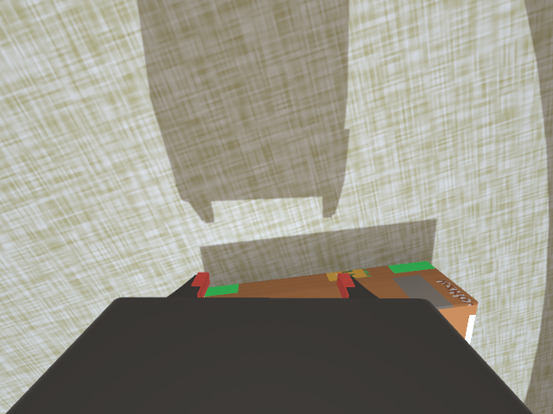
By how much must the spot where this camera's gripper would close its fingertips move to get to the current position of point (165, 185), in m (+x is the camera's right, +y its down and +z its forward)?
(-0.060, -0.047, 0.013)

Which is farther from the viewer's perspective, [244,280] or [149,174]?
[244,280]

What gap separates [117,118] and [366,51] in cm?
12.9

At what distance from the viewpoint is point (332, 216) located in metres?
0.143

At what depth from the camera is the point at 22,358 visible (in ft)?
0.533

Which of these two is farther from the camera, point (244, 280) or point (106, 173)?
point (244, 280)

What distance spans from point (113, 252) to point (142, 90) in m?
0.094

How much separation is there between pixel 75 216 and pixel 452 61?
21.8 cm

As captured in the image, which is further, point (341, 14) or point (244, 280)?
point (244, 280)

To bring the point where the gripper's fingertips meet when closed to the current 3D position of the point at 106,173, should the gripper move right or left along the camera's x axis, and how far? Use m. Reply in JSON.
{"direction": "left", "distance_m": 0.090}

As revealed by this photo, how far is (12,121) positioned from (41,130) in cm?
1.3

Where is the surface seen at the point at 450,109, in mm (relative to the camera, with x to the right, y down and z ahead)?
(94, -53, 128)

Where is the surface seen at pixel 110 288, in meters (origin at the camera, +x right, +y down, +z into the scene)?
(-0.104, 0.051, 0.150)

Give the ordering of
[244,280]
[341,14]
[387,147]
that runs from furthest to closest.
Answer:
[244,280]
[387,147]
[341,14]

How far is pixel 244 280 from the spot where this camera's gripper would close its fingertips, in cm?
4.1

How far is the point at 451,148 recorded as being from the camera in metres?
0.135

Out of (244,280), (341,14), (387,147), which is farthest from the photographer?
(244,280)

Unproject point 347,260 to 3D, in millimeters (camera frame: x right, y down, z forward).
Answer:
(46, 35, 154)

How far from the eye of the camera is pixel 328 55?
0.117 meters

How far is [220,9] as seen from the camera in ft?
0.357

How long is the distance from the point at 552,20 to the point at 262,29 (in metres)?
0.144

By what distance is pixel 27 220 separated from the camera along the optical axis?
13.3cm

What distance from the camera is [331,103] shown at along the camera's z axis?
0.124 m

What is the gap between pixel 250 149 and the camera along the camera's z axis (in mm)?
129

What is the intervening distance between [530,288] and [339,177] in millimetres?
166

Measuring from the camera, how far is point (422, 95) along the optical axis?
125 millimetres
